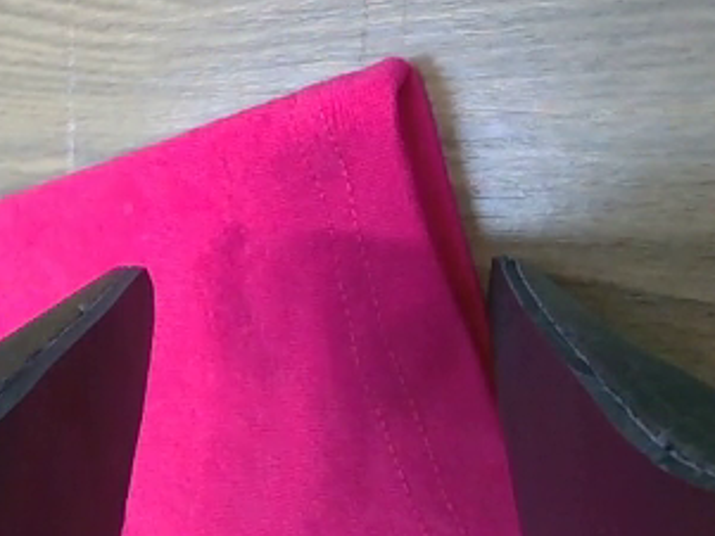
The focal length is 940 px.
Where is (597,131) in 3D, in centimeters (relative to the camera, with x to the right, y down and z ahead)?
(3.7, -2.1, 14.2)

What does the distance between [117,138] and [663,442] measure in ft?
0.452

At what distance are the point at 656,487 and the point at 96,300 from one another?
80 mm

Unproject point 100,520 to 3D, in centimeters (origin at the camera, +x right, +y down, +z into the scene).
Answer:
(-3.2, 3.2, 12.2)

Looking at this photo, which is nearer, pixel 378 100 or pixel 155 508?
pixel 378 100

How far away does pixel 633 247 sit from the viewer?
0.143 meters

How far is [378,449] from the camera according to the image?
16.7cm

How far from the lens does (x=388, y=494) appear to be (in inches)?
6.62

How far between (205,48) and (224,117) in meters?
0.014

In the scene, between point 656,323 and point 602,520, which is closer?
point 602,520

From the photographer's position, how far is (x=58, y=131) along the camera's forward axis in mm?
196

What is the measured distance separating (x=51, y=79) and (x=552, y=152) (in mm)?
109

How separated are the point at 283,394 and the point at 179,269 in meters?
0.032

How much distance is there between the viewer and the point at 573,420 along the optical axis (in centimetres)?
9.8

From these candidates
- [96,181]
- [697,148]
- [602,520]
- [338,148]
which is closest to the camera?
[602,520]

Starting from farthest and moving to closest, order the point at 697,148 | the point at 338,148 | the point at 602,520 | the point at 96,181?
the point at 96,181, the point at 338,148, the point at 697,148, the point at 602,520

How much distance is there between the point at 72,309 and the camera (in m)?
0.123

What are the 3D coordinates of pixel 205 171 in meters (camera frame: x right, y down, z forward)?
(-0.029, -0.018, 0.177)

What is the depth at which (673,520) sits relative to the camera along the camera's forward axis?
2.69 inches

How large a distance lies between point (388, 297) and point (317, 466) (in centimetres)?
3.6

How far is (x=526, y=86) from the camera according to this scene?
0.481 feet

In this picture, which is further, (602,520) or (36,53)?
(36,53)

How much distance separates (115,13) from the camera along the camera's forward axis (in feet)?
0.604
